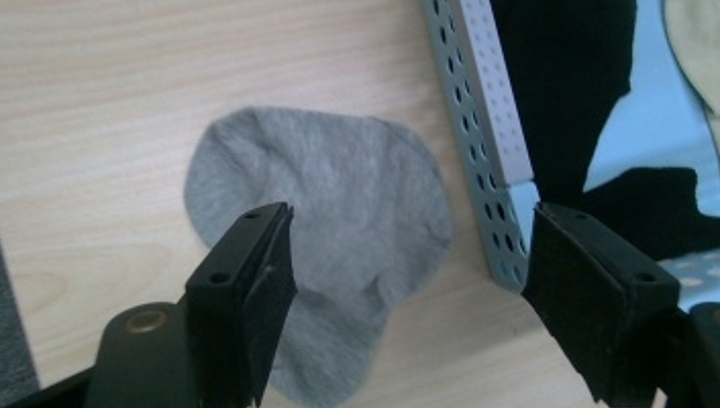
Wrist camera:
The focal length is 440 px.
Q: Report the depth value at the point at (x=680, y=3). Measure in inches. No need to be exact. Leave out the unit.
A: 10
Q: Compare the depth of the point at (x=580, y=349) and the point at (x=366, y=98). Which is farther?
A: point at (x=366, y=98)
Q: Could you estimate how far the point at (x=247, y=37) is from the camera (inches)? No need to be exact. Leave out the unit.
A: 9
Q: Say the depth of the point at (x=319, y=143). Measure in inches. No need to be exact. Leave out the unit.
A: 9
Q: From the point at (x=366, y=98), how far is the point at (x=580, y=349) (inches)? No need to be exact. Leave out the unit.
A: 7
Q: Quick one: depth of the point at (x=472, y=347) (inches)? No need to be exact. Leave out the unit.
A: 9
